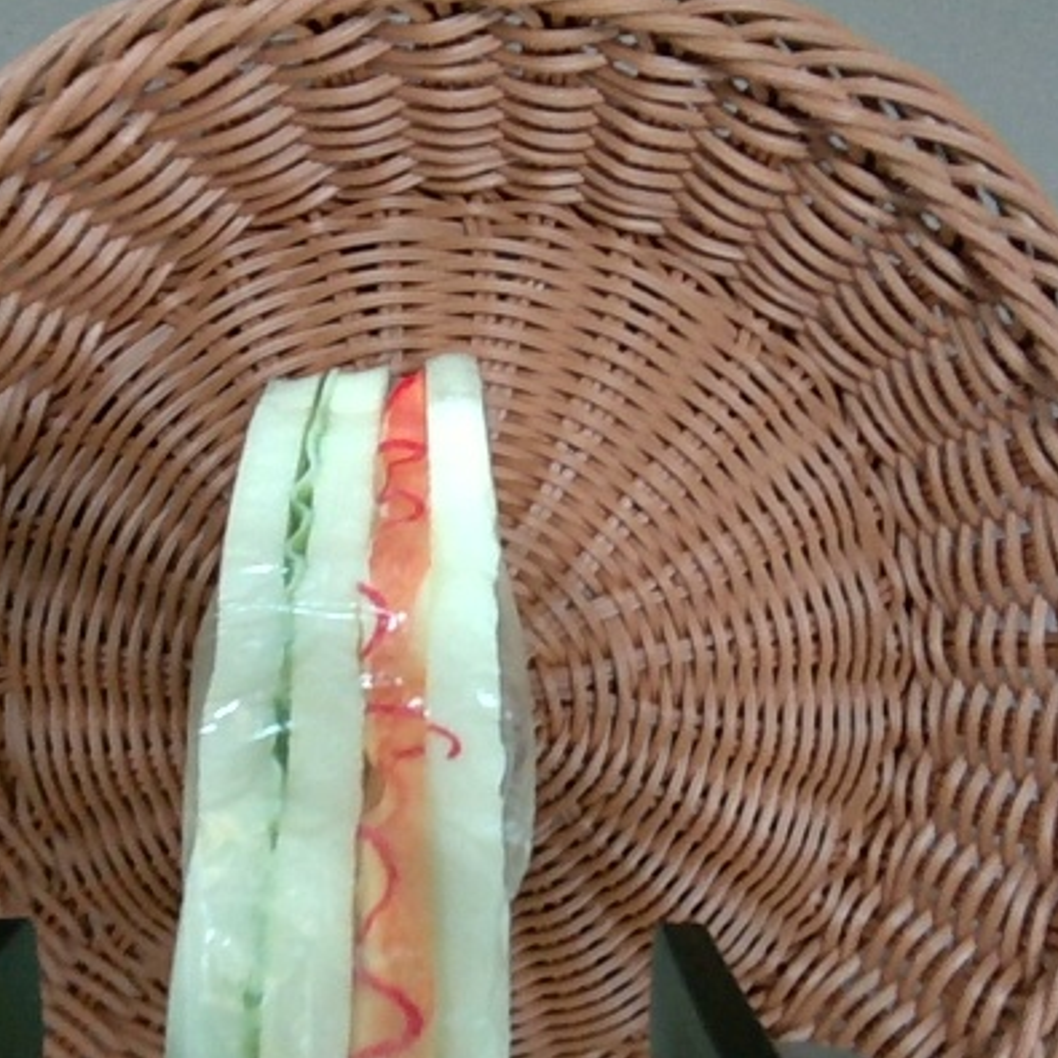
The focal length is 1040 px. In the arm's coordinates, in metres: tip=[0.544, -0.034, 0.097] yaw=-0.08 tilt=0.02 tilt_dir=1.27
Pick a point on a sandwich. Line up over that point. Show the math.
Sandwich: pixel (357, 807)
Spot straight below the gripper: (353, 938)
Error right in the picture ≈ 0.000 m
Error up in the picture ≈ 0.021 m
Picture right, in the arm's axes = (cos(yaw), sin(yaw)) = (cos(-0.08), sin(-0.08)) = (0.997, -0.080)
Picture up, in the arm's axes = (-sin(yaw), cos(yaw)) = (0.080, 0.997)
Move = error right × picture right + error up × picture up = 0.000 × (0.997, -0.080) + 0.021 × (0.080, 0.997) = (0.002, 0.021) m
Goal = tip + move = (0.544, -0.034) + (0.002, 0.021) = (0.546, -0.013) m
Length of the move = √(0.002² + 0.021²) = 0.021 m
Lined up to begin with (within 0.02 m)? 0.021 ≥ 0.02, so no
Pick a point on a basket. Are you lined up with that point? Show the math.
Basket: pixel (853, 486)
Spot straight below the gripper: (353, 938)
Error right in the picture ≈ 0.109 m
Error up in the picture ≈ 0.067 m
Picture right, in the arm's axes = (cos(yaw), sin(yaw)) = (cos(-0.08), sin(-0.08)) = (0.997, -0.080)
Picture up, in the arm's axes = (-sin(yaw), cos(yaw)) = (0.080, 0.997)
Move = error right × picture right + error up × picture up = 0.109 × (0.997, -0.080) + 0.067 × (0.080, 0.997) = (0.114, 0.058) m
Goal = tip + move = (0.544, -0.034) + (0.114, 0.058) = (0.658, 0.024) m
Length of the move = √(0.114² + 0.058²) = 0.128 m
Lined up (within 0.02 m)? 0.128 ≥ 0.02, so no
